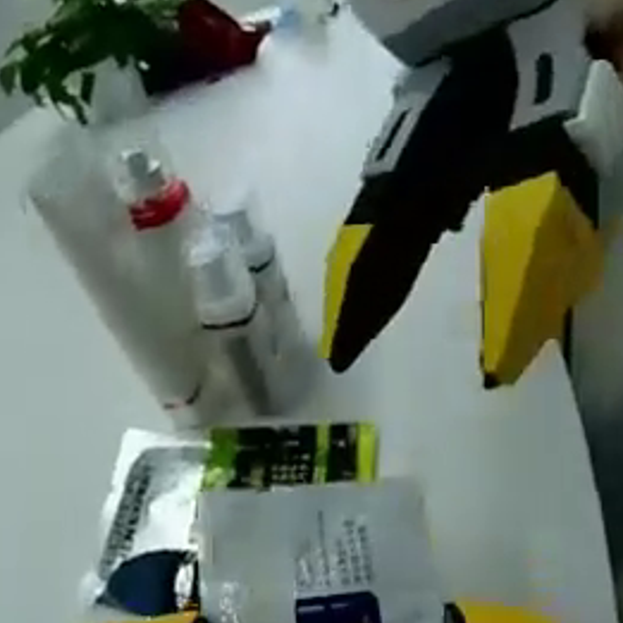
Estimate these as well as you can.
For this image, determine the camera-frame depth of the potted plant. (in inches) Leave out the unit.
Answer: 29.2
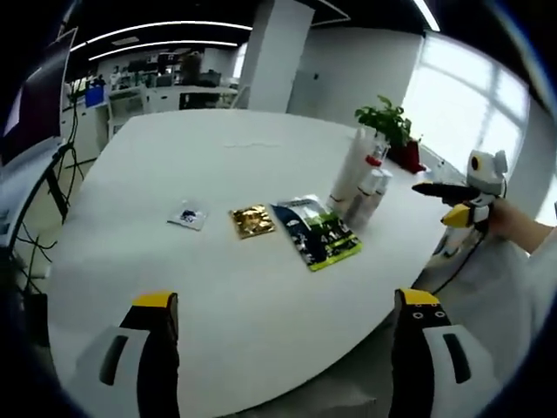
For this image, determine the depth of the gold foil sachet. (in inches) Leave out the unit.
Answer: 12.0
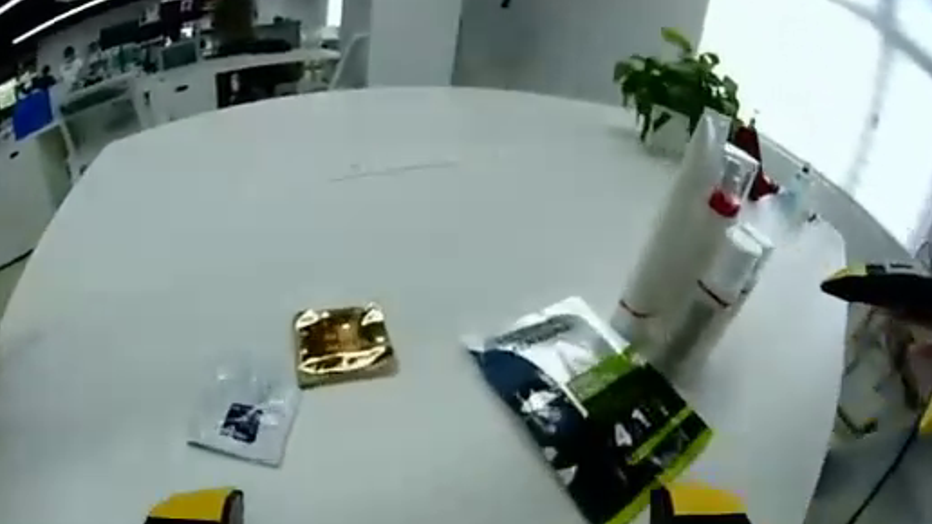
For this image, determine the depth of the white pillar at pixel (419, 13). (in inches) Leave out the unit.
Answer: 85.5
